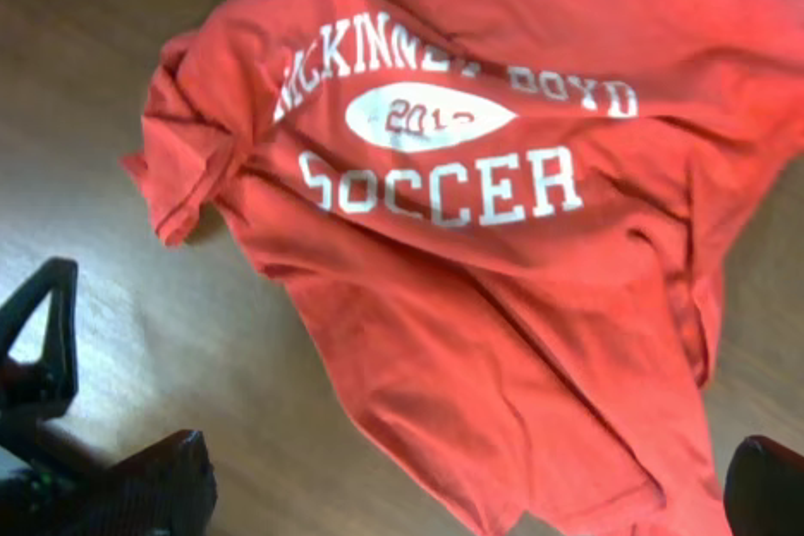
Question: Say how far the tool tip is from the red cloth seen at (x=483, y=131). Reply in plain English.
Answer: The gap between the jaw tips and the red cloth seen at (x=483, y=131) is about 36.7 centimetres.

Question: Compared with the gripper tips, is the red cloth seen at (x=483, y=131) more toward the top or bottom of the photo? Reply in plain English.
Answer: The red cloth seen at (x=483, y=131) is nearer the top of the photo than the gripper tips.

